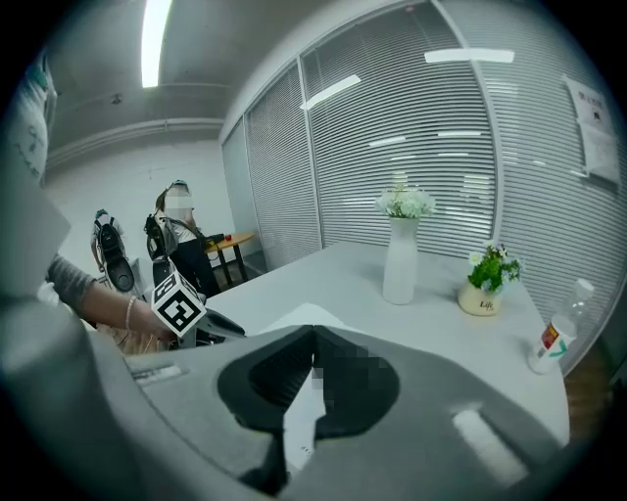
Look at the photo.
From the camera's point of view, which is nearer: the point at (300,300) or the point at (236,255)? The point at (300,300)
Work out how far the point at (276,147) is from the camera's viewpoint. 128.5 cm
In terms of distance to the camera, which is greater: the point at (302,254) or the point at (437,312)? The point at (302,254)
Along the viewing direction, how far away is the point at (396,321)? 32.3 cm
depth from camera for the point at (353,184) 90.9 cm
